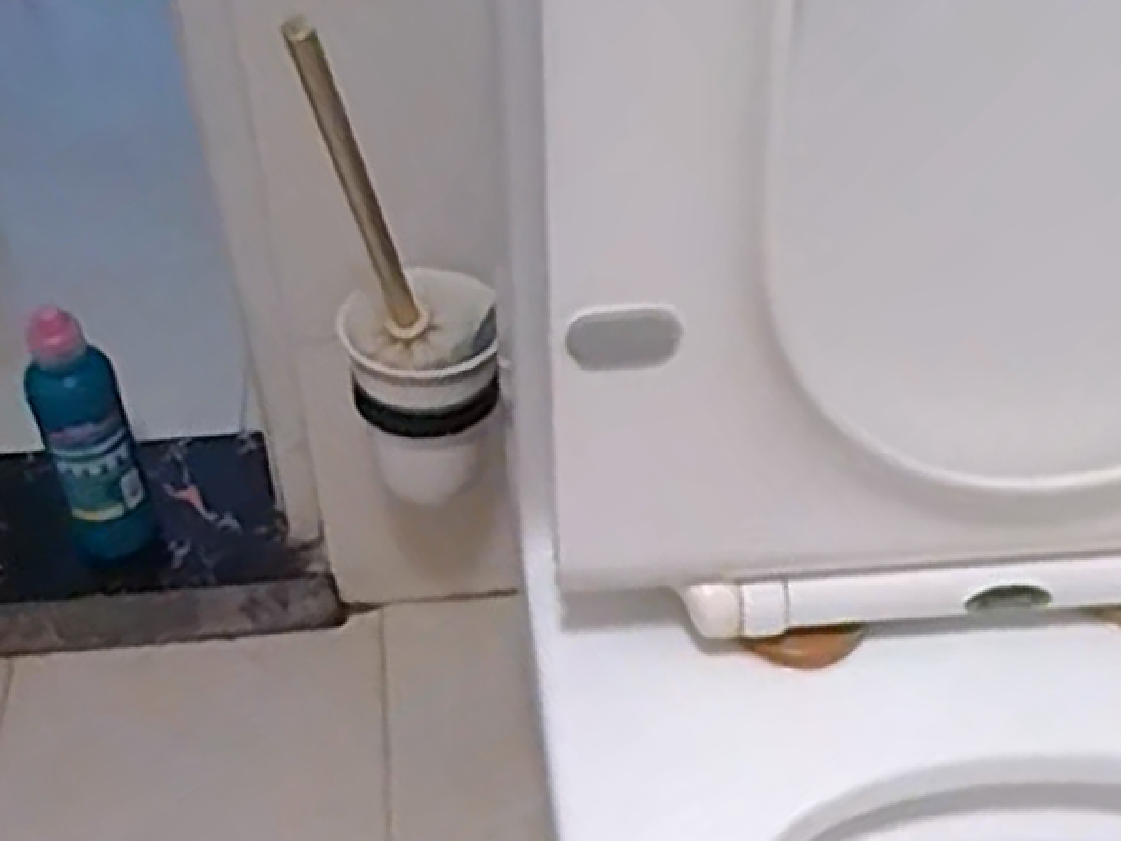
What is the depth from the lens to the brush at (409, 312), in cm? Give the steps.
Opposite edges: (304, 16), (389, 491)
Physical size parallel to the image plane ≈ 27.8 cm
Size in the image = √((389 − 304)² + (491 − 16)²) = 483 px
Focal length ≈ 1390 px
Distance from the camera = focal length × physical size ÷ size in the image = 1390 × 27.8 ÷ 483 = 80.0 cm
